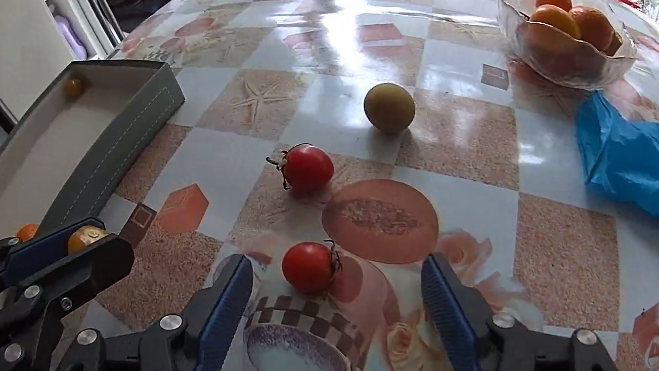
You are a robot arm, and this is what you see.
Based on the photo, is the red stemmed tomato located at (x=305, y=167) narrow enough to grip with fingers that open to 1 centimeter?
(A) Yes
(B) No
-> (B) No
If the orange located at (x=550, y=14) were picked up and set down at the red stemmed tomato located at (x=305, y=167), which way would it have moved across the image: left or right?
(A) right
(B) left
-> (B) left
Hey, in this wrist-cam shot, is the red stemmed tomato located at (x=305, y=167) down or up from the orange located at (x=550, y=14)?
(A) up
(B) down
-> (B) down
